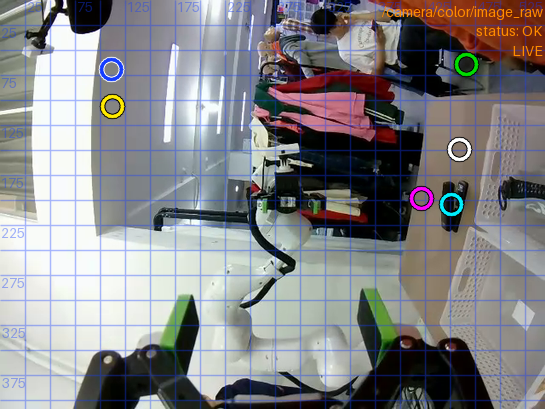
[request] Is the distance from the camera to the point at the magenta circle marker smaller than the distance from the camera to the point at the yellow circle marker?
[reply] Yes
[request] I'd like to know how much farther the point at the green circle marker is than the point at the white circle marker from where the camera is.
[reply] Relative to the point at the white circle marker, the point at the green circle marker is further back by 0.97 metres.
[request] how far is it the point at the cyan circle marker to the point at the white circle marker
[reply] Taking depth into account, the point at the cyan circle marker and the point at the white circle marker are 0.14 metres apart.
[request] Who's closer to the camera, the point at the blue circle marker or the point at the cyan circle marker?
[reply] Of the point at the blue circle marker and the point at the cyan circle marker, the shallower in depth is the point at the cyan circle marker.
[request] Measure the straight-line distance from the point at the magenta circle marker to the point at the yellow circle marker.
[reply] The direct distance between the point at the magenta circle marker and the point at the yellow circle marker works out to 2.14 metres.
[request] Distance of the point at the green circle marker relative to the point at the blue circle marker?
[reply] The straight-line distance between the point at the blue circle marker and the point at the green circle marker is 2.49 metres.
